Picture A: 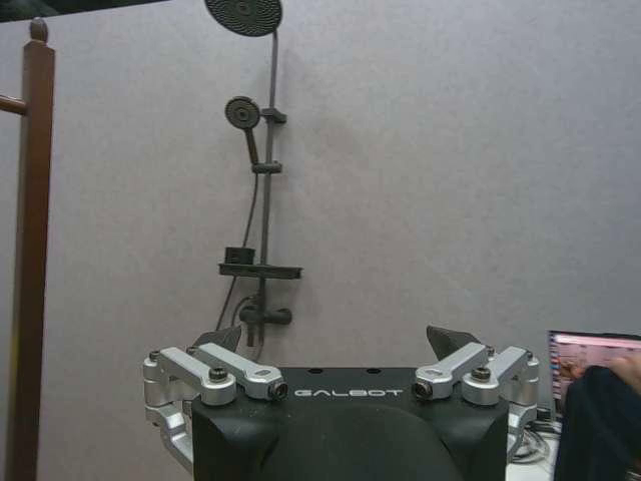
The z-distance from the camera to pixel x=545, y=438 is ninety-two centimetres.
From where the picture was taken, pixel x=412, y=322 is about one hundred thirty centimetres away.
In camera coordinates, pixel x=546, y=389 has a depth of one hundred thirteen centimetres.
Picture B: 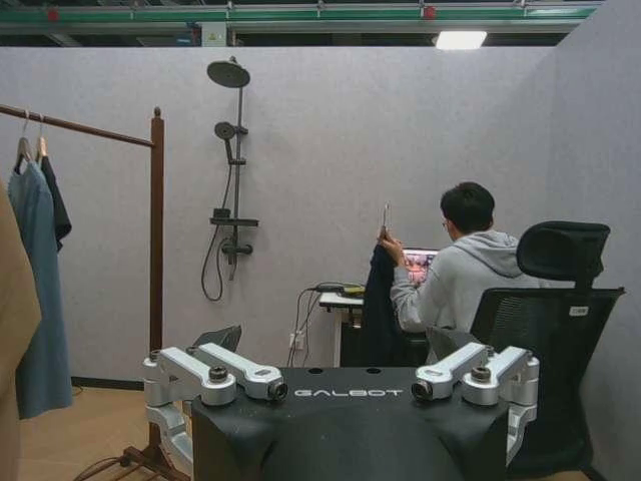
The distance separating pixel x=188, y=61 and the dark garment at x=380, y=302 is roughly one hundred ninety-three centimetres.
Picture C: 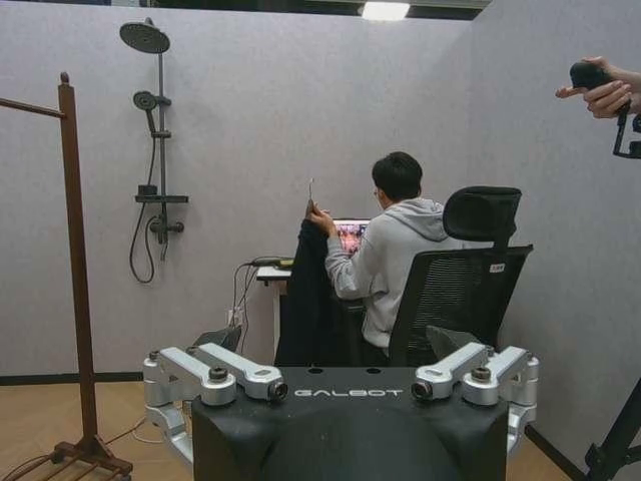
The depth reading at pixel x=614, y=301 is one hundred thirty-four centimetres.
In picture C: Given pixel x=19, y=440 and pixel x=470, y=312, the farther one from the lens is pixel x=19, y=440.
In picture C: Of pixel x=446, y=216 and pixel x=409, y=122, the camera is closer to pixel x=446, y=216.
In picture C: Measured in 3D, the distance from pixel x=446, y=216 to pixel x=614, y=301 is seventy-three centimetres.
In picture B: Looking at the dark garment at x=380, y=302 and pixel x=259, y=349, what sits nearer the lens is the dark garment at x=380, y=302.
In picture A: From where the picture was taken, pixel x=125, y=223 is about one hundred sixty centimetres away.
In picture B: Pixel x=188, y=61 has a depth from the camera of two hundred forty-two centimetres.
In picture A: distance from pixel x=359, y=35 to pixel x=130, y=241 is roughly one hundred eighteen centimetres
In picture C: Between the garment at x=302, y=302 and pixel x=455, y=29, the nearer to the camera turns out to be the garment at x=302, y=302.
